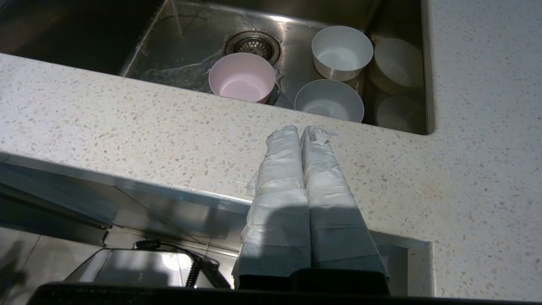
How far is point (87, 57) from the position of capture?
0.496m

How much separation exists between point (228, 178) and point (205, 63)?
462 mm

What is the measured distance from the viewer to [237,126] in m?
0.232

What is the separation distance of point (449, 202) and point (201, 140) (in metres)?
0.207

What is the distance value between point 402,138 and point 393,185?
4.9cm

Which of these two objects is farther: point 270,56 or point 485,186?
point 270,56

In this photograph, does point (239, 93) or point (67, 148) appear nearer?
point (67, 148)

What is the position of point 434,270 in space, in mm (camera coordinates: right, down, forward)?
(114, 83, 191)

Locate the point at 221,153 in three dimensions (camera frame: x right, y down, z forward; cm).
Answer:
(-4.1, 0.0, 22.0)

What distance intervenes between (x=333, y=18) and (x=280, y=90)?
0.216 metres

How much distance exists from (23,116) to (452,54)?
430 millimetres

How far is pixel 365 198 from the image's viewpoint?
0.214m

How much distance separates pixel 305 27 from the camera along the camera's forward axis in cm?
64.2

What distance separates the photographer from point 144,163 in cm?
21.4

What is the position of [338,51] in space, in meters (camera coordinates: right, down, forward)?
(0.145, -0.223, 0.598)

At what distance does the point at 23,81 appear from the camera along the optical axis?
24.9cm

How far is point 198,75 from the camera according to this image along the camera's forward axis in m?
0.588

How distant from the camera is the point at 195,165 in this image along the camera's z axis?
21.4 cm

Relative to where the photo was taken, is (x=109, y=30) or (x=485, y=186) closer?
(x=485, y=186)

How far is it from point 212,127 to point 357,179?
12.8 centimetres

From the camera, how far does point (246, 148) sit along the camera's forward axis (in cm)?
22.3
